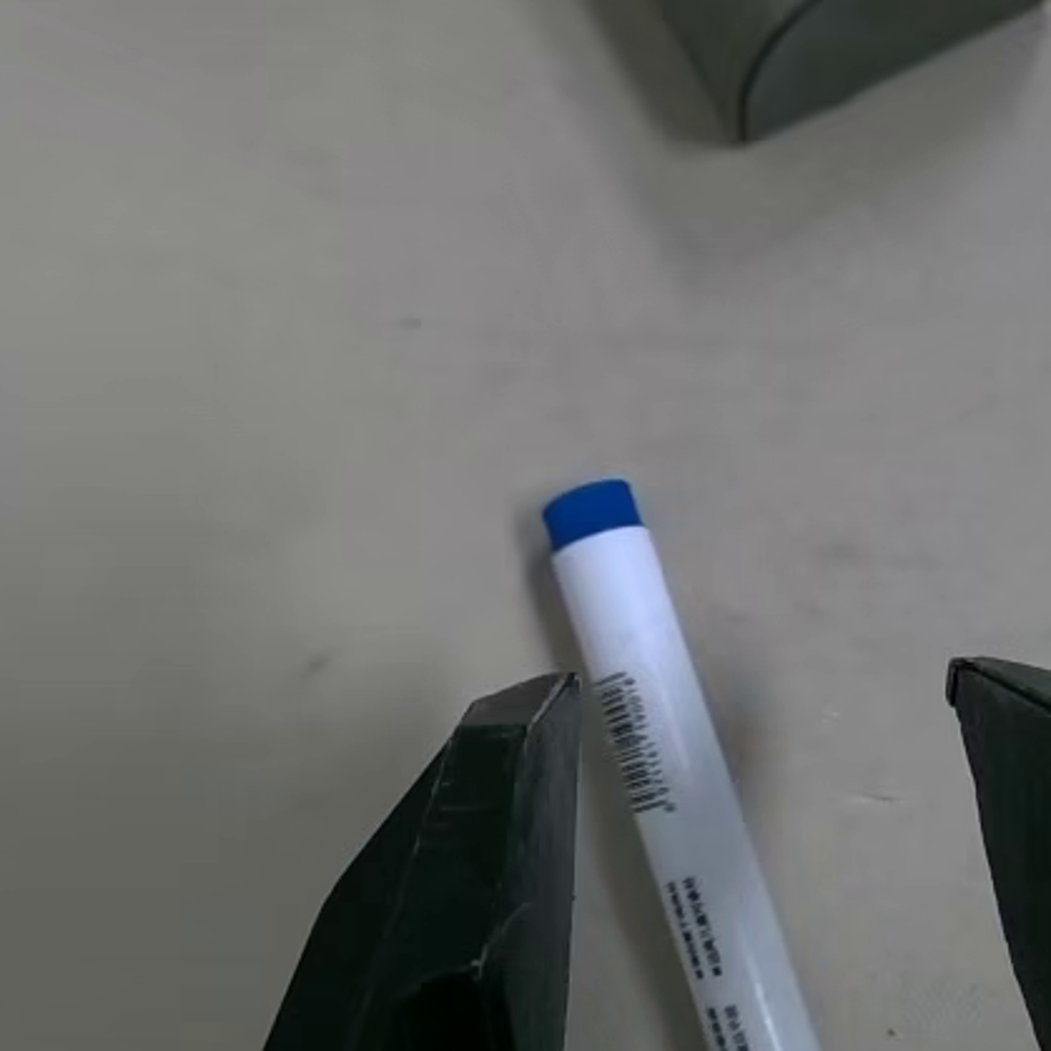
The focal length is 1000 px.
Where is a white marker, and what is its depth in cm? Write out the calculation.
Position in the image: (608, 570)
Edge pixels: (642, 838), (739, 806)
Apparent size = sqrt((739 - 642)**2 + (838 - 806)**2) = 102 px
Actual size ~ 1.3 cm
Depth = focal length * actual size / apparent size = 1000 * 1.3 / 102 = 12.7 cm
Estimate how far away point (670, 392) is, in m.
0.15
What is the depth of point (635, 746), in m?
0.13
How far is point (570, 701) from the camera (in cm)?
10.9
